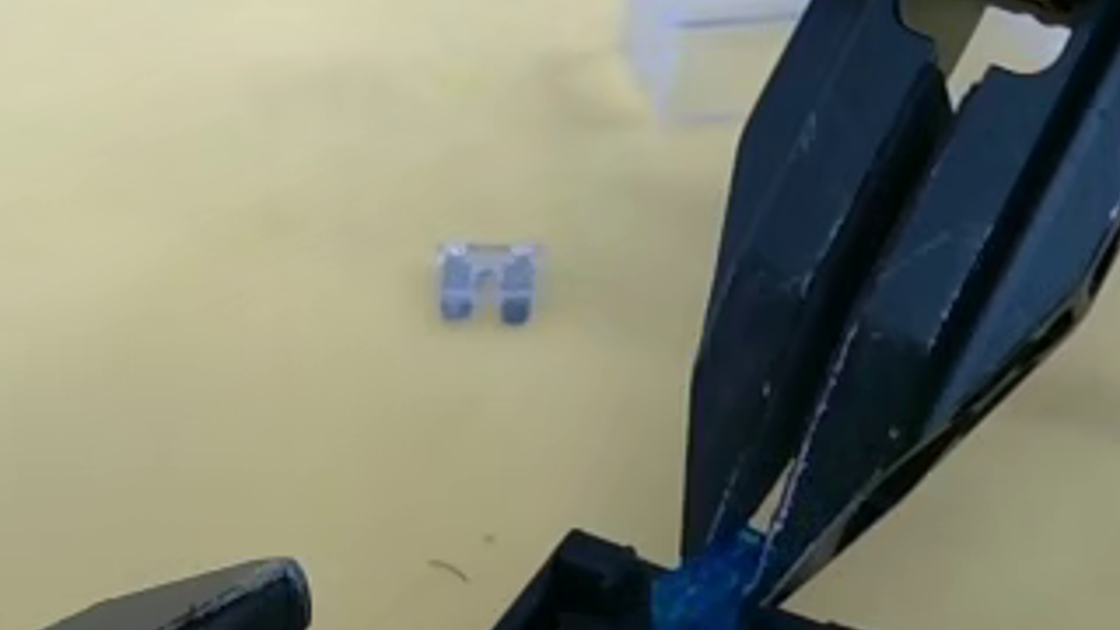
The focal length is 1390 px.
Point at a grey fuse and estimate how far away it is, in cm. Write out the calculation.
Pixel: (488, 292)
Opposite edges: (439, 285), (537, 285)
Size in the image = 537 − 439 = 98 px
Physical size ≈ 1.7 cm
Depth = focal length × physical size ÷ size in the image = 1390 × 1.7 ÷ 98 = 24.1 cm
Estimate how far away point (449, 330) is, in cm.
23.3
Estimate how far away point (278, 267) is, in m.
0.25
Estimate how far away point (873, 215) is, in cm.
13.0
